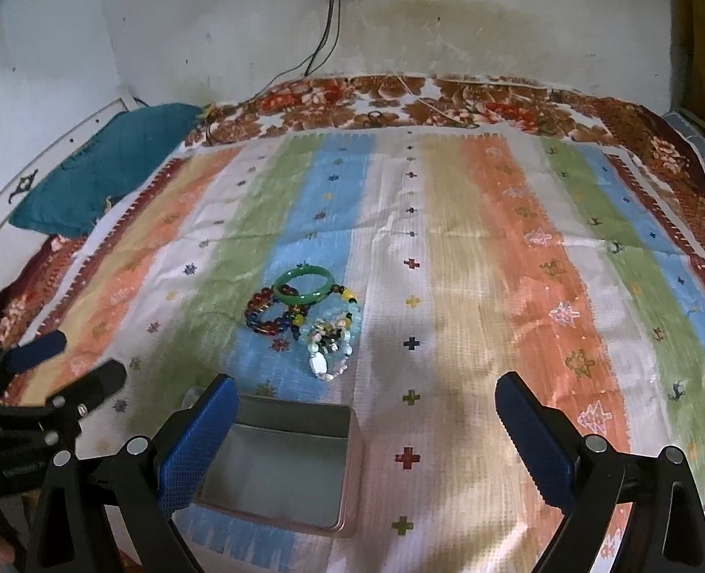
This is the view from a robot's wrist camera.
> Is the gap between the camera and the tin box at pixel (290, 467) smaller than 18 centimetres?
no
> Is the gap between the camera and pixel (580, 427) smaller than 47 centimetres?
yes
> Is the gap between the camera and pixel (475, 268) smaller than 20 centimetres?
no
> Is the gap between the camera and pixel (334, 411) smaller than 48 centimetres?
yes
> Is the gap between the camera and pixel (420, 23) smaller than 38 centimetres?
no
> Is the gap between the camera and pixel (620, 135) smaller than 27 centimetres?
no
